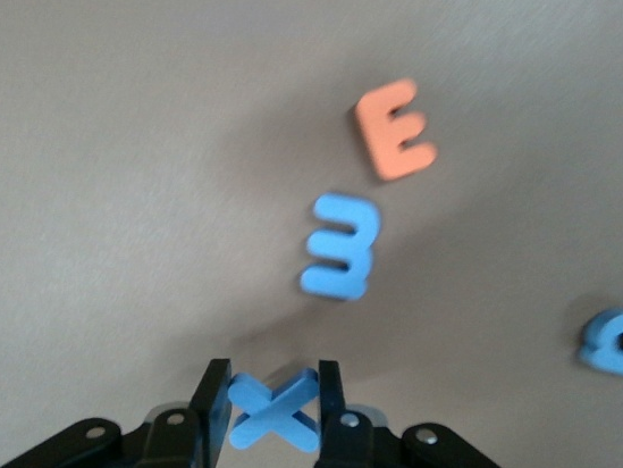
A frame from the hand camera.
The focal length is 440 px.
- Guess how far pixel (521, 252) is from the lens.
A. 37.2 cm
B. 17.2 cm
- B
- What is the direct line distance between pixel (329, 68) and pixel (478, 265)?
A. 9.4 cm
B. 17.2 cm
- A
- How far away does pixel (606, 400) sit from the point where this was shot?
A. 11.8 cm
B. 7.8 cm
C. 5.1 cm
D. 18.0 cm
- D
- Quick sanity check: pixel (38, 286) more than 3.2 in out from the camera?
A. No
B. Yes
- B
